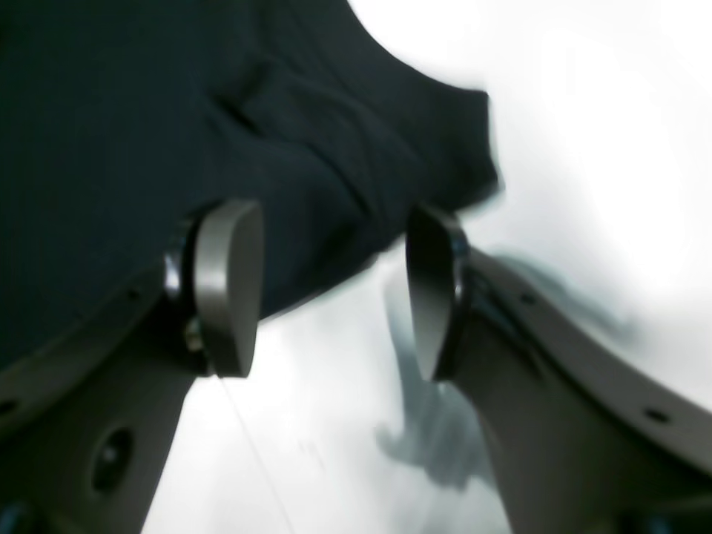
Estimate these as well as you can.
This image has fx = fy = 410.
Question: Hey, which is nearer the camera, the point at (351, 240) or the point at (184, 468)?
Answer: point at (351, 240)

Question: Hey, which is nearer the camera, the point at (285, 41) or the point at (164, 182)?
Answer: point at (285, 41)

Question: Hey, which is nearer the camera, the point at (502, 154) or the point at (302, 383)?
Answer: point at (502, 154)

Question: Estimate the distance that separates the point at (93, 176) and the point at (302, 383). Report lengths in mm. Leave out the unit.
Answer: 211

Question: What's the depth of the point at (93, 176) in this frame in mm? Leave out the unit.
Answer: 274

